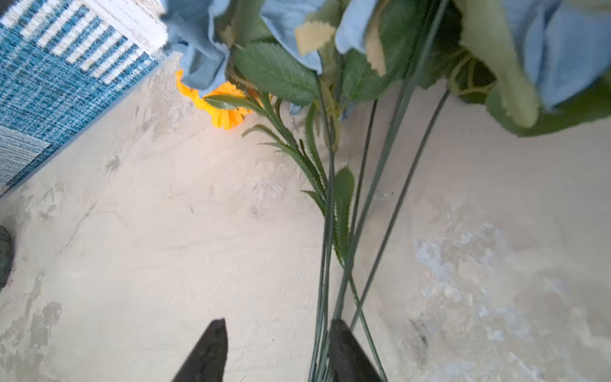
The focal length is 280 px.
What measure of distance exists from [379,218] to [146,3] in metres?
0.292

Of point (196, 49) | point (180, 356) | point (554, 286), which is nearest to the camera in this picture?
point (196, 49)

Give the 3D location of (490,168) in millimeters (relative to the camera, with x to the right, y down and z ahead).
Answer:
(97, -12, 159)

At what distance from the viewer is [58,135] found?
35.6 cm

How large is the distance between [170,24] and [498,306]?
19.1cm

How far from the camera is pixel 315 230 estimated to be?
18.6cm

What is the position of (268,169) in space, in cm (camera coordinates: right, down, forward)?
(-2.9, -1.5, 20.8)

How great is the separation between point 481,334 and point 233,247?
154 millimetres

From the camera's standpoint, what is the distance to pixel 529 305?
14.4 centimetres

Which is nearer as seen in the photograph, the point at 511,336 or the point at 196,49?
the point at 196,49

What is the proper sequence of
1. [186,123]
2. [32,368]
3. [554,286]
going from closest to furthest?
[554,286], [186,123], [32,368]

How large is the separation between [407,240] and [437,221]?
0.019m

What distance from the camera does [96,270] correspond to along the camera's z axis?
0.859ft

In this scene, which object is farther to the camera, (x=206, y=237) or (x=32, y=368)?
(x=32, y=368)

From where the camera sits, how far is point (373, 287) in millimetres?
168

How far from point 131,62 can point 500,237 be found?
1.243ft

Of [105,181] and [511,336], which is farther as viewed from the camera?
[105,181]

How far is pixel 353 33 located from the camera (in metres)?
0.102

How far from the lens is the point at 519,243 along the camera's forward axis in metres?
0.149

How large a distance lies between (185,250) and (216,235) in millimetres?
33

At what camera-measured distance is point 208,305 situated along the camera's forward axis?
0.206 metres

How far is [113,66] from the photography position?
302 mm

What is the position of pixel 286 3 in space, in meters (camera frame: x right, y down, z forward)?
(-0.009, -0.074, 0.114)
